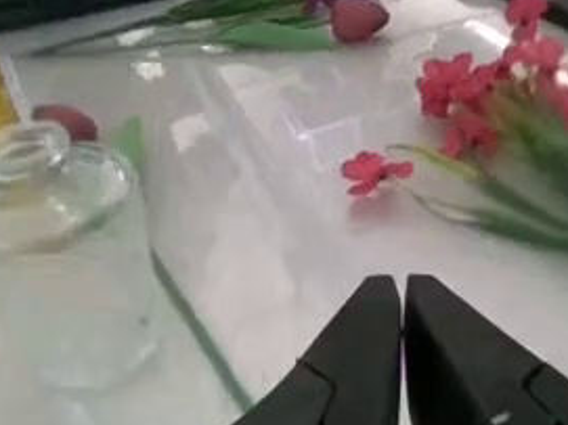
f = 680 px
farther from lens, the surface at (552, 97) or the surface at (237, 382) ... the surface at (552, 97)
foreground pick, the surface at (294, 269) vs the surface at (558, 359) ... the surface at (558, 359)
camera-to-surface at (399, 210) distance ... 33 cm
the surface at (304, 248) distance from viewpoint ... 32 cm
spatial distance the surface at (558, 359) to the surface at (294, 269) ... 12 cm
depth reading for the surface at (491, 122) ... 37 cm
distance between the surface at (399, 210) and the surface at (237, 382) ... 12 cm
